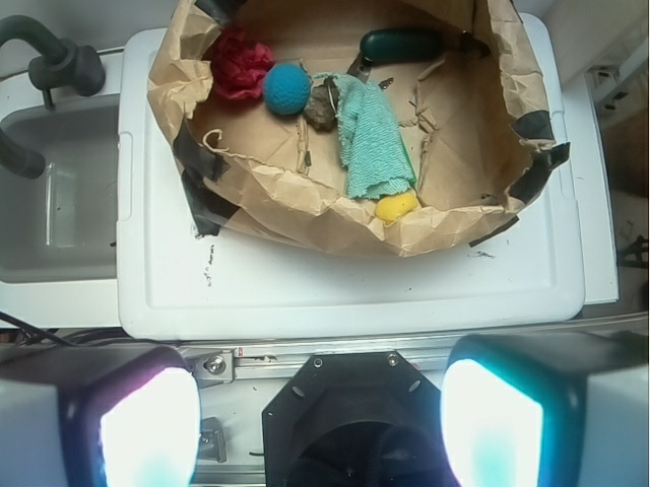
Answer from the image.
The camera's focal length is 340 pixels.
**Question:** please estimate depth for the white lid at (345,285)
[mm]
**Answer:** ~288mm.

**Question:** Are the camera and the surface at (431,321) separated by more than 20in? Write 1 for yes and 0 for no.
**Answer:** 0

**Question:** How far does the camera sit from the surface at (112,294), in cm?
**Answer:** ~30.4cm.

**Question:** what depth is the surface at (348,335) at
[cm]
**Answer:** ~28.5cm.

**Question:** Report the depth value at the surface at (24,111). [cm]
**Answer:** ~32.9cm.

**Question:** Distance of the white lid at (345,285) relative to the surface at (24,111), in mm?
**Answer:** ~385mm.

